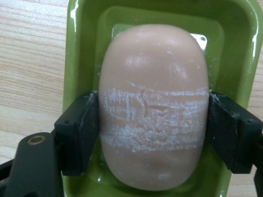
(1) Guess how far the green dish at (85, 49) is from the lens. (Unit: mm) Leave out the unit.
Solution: 86
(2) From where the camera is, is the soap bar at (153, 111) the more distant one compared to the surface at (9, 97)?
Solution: No
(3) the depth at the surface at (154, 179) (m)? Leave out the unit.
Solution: 0.085
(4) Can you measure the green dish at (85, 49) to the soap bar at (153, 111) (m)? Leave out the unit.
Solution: 0.043
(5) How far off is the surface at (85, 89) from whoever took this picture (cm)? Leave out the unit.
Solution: 9.3
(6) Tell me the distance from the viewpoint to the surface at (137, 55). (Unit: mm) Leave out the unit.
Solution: 77
